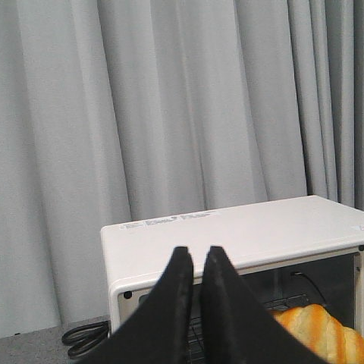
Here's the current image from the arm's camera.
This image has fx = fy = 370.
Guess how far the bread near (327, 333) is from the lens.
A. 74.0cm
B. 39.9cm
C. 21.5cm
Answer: B
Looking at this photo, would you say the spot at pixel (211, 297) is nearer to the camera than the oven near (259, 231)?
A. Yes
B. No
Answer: A
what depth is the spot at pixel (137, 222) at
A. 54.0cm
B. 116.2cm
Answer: A
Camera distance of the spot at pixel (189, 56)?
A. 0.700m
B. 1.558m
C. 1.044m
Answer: A
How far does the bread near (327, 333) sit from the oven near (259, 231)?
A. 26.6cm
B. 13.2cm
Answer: B
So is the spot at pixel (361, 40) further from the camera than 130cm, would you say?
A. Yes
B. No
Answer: B
